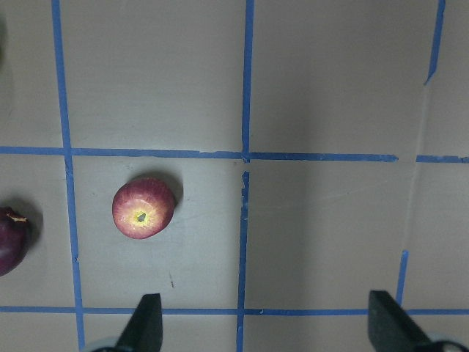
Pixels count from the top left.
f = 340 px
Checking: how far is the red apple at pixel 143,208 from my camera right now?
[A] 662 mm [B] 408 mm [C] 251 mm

B

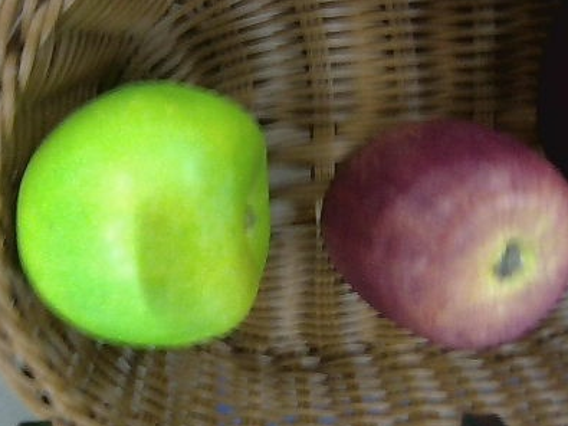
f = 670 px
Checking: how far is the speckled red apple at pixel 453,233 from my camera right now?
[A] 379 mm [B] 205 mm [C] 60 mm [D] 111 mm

B

